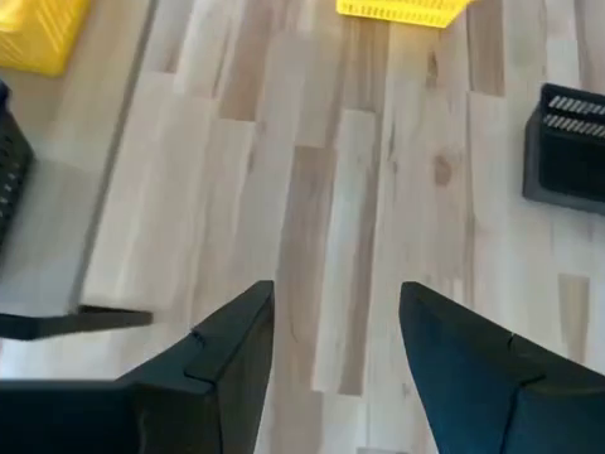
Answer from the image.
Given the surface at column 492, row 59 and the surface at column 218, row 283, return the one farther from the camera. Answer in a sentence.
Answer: Between the surface at column 218, row 283 and the surface at column 492, row 59, the one that lies farther from the camera is the surface at column 492, row 59.
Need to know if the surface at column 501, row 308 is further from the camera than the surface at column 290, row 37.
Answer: no
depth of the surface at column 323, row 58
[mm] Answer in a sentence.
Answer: Seen from the camera, the surface at column 323, row 58 lies at a depth of 453mm.
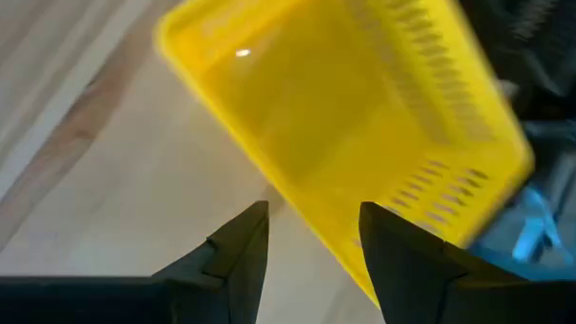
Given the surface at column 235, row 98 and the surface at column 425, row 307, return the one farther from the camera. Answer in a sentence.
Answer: Between the surface at column 425, row 307 and the surface at column 235, row 98, the one that lies farther from the camera is the surface at column 235, row 98.
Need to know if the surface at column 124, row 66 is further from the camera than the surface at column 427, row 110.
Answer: no
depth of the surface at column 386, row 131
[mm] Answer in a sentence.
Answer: Seen from the camera, the surface at column 386, row 131 lies at a depth of 200mm.
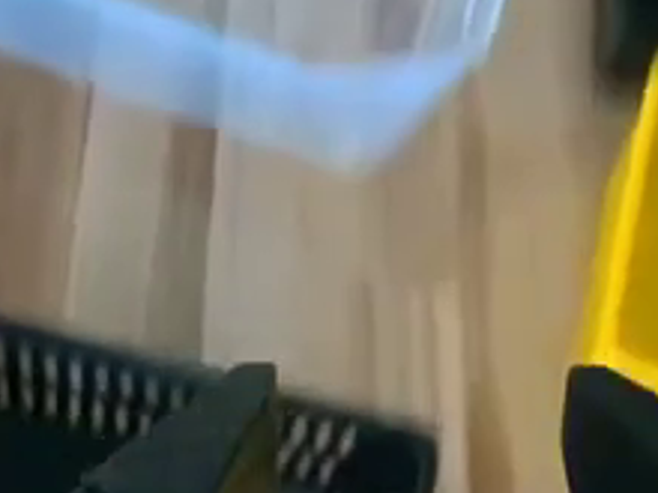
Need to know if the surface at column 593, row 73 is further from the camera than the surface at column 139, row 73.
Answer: yes
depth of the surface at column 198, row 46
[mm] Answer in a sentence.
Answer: Seen from the camera, the surface at column 198, row 46 lies at a depth of 298mm.
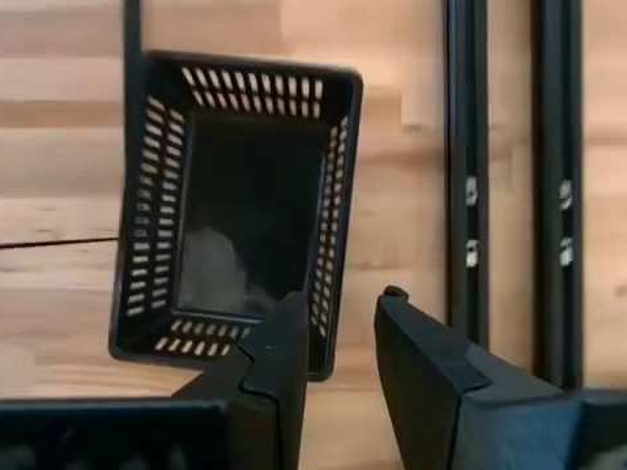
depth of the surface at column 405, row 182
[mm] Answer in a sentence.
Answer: Seen from the camera, the surface at column 405, row 182 lies at a depth of 269mm.
